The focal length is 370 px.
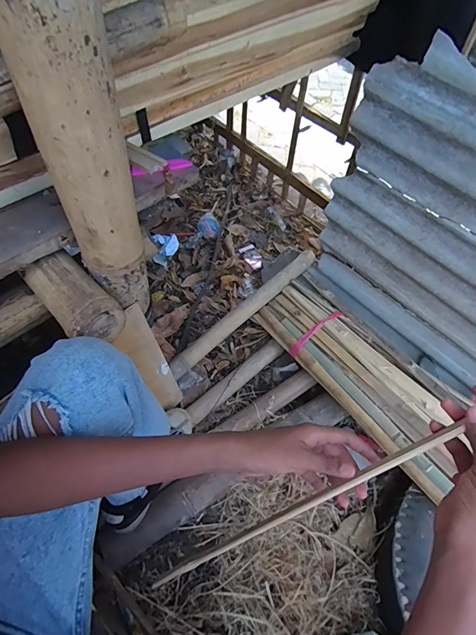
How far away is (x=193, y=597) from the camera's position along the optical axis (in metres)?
0.741

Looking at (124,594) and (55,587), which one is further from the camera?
(124,594)

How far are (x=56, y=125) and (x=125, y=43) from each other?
0.461 ft

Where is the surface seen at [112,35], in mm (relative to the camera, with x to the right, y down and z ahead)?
(-129, -290, 380)

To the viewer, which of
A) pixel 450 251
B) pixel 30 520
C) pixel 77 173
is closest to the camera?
pixel 77 173

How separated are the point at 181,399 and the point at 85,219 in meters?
0.571

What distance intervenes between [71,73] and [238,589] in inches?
34.65

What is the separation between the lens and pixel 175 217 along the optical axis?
4.311 ft

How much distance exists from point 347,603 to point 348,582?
0.035 m

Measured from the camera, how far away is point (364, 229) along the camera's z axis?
0.938 meters

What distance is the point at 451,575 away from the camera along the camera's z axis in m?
0.279

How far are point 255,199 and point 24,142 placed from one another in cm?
103.8

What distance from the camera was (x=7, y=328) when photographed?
0.552 m

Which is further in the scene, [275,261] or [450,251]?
[275,261]

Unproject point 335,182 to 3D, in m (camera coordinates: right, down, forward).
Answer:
(0.249, -0.347, 0.945)

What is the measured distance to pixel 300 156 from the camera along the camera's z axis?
2.643 meters

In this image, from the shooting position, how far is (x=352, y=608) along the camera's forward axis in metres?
0.733

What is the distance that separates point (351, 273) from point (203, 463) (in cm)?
78.0

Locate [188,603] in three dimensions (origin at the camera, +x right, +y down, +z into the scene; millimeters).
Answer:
(-98, 568, 734)

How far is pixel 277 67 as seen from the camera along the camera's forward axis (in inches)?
30.07

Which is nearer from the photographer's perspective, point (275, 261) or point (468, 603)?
point (468, 603)

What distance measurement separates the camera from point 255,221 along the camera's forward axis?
1.346 m

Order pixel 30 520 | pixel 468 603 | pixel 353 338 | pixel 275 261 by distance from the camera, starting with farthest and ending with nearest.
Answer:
pixel 275 261 → pixel 353 338 → pixel 30 520 → pixel 468 603
